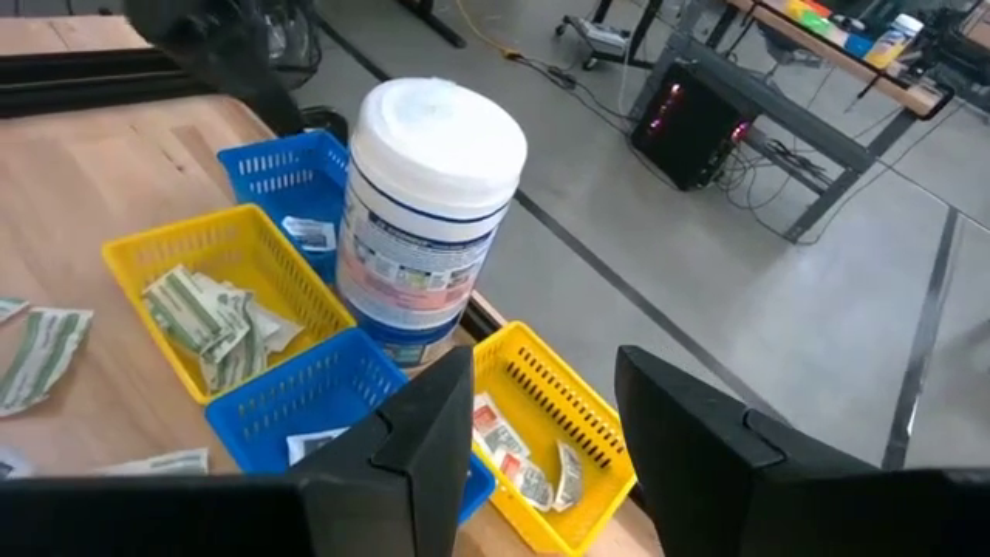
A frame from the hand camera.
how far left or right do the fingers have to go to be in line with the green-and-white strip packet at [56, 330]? 327 mm to the left
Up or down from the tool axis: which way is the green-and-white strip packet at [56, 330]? down
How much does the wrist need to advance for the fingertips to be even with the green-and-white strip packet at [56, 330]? 216 mm
